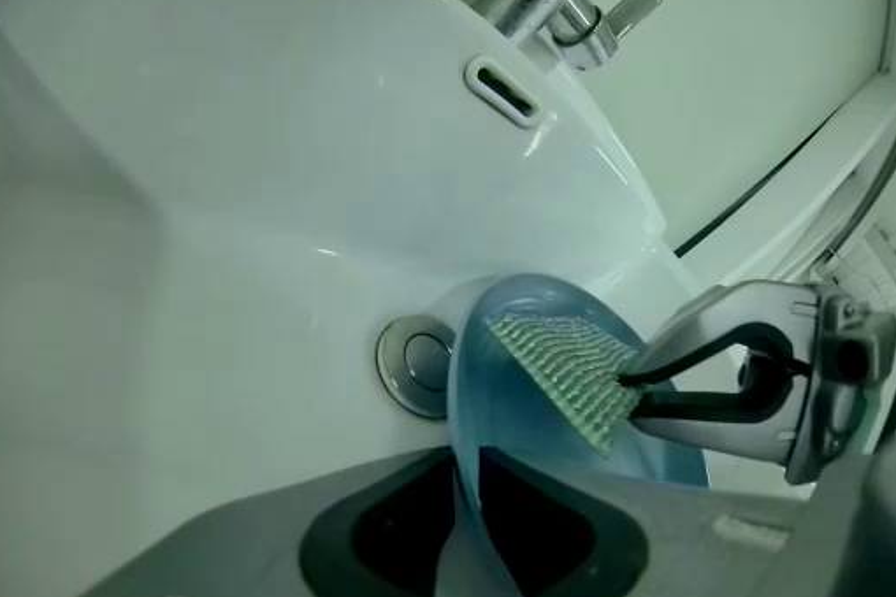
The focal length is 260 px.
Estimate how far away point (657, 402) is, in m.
0.12
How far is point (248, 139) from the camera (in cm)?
8.2
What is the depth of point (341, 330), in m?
0.12
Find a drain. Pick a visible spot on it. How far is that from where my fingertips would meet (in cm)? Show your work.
Where the fingertips would meet: pixel (478, 436), depth ≈ 11.0 cm
Drain: pixel (413, 346), depth ≈ 12.9 cm
Forward = object depth - fingertip depth = 12.9 - 11.0 = 1.9 cm
Right of the fingertips ≈ -3.1 cm
Down from the fingertips ≈ -3.8 cm
Total distance = sqrt(forward^2 + right^2 + down^2) = sqrt(1.9^2 + (-3.1)^2 + (-3.8)^2) = 5.3 cm
